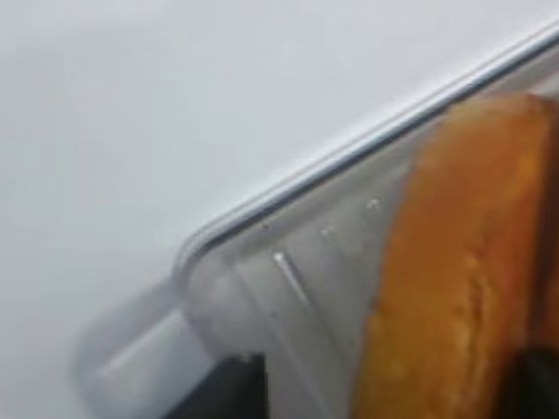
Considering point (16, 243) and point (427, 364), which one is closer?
point (427, 364)

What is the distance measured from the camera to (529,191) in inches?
4.64

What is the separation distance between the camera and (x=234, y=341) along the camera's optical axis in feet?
0.621

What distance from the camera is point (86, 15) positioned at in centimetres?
18.2

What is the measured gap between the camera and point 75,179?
18.5 cm

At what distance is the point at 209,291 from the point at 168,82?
0.044 m

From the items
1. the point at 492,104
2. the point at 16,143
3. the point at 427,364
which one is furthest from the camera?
the point at 16,143

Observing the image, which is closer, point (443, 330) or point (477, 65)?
point (443, 330)

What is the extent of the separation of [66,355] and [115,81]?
5.8cm

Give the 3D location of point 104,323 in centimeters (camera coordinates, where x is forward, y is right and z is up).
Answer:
(18.9, -3.6, -2.4)

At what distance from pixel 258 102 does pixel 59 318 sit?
61 mm

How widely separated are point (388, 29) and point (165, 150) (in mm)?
53

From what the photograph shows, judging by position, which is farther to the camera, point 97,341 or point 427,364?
point 97,341

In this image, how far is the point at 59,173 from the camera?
0.185 meters

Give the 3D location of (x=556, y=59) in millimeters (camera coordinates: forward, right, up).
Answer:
(186, 60, 33)

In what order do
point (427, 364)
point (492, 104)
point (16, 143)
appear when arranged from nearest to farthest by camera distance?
point (427, 364) → point (492, 104) → point (16, 143)

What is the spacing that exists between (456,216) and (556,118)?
0.101 ft

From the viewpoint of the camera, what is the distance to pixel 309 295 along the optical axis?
0.620 ft

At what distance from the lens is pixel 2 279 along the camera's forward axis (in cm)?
18.7

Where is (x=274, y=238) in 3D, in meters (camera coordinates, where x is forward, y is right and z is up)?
(0.187, -0.001, -0.006)

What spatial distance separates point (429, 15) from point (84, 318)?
9.7cm

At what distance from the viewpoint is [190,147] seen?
186mm

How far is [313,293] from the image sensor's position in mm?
189
